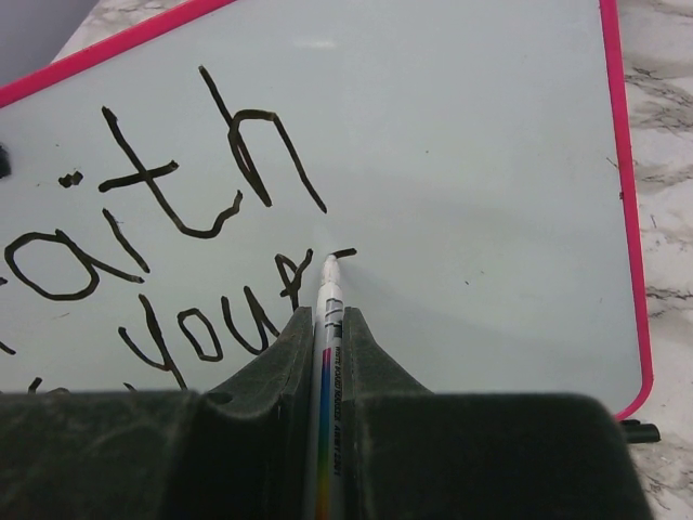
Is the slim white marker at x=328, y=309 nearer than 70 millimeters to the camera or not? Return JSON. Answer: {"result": false}
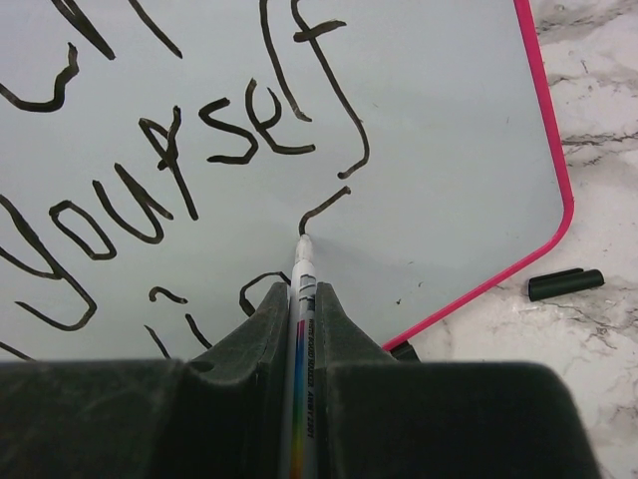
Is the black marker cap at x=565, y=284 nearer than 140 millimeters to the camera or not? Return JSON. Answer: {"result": false}
